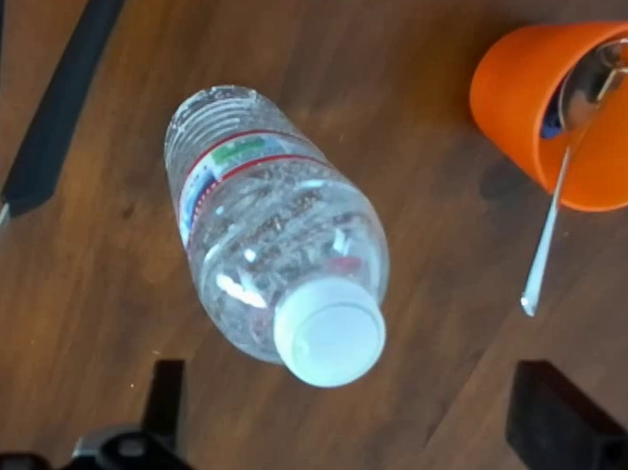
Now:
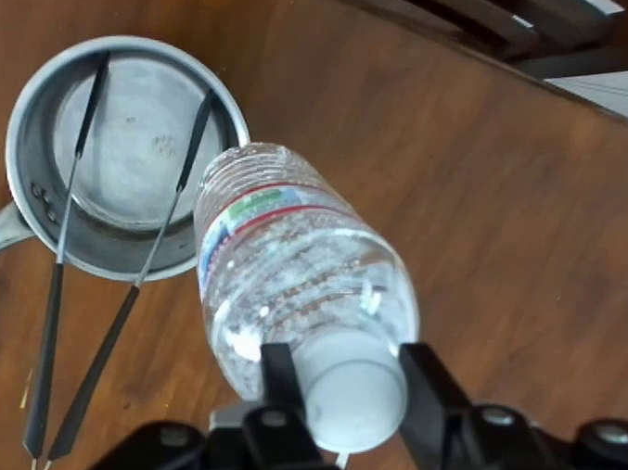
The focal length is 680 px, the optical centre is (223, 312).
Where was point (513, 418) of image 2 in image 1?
on the gripper
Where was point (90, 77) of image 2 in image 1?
out of view
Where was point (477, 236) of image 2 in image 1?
out of view
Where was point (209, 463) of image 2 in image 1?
on the gripper
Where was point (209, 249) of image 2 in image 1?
moved
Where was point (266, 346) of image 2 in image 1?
moved
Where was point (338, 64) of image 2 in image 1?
out of view
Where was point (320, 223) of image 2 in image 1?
moved
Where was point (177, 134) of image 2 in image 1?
out of view
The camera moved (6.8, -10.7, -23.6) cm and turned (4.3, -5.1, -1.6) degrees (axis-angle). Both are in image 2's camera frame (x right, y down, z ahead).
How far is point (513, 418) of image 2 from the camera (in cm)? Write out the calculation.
Same point in image 1: it moves with the camera, so can't triangulate
Depth ≈ 12.7 cm
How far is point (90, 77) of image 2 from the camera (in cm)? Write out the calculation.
Same point in image 1: out of view, so can't triangulate
Depth ≈ 46.8 cm
